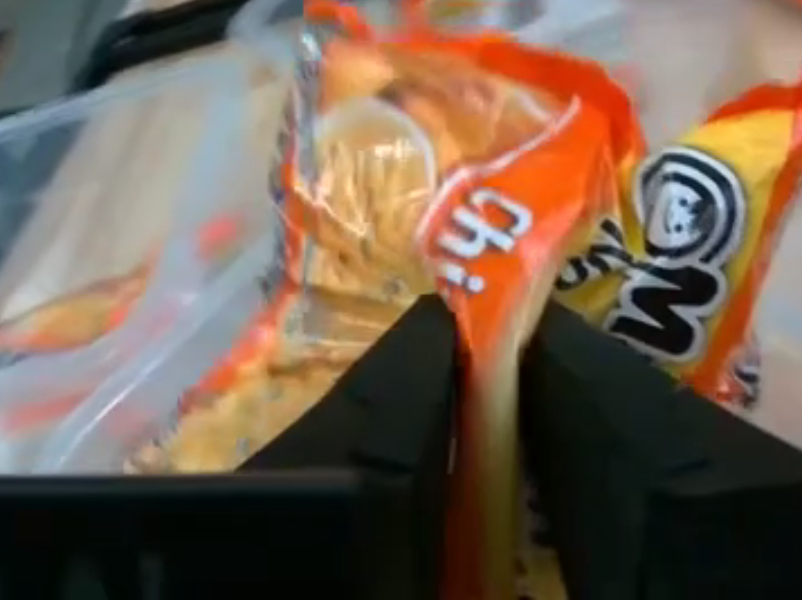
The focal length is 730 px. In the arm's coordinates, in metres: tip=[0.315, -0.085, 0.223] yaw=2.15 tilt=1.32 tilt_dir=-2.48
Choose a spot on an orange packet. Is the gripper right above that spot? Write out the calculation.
Orange packet: pixel (445, 176)
Where the gripper would land: (485, 329)
Error right in the image ~ 0.002 m
Error up in the image ~ 0.010 m
Image right, in the arm's axes = (cos(yaw), sin(yaw)) = (cos(2.15), sin(2.15)) = (-0.547, 0.837)
Image up, in the arm's axes = (-sin(yaw), cos(yaw)) = (-0.837, -0.547)
Move = error right * image right + error up * image up = 0.002 * (-0.547, 0.837) + 0.010 * (-0.837, -0.547) = (-0.009, -0.004) m
New position = tip + move = (0.315, -0.085) + (-0.009, -0.004) = (0.306, -0.089) m
Length of the move = sqrt((-0.009)**2 + (-0.004)**2) = 0.010 m
Lined up (within 0.02 m)? 0.010 < 0.02, so yes
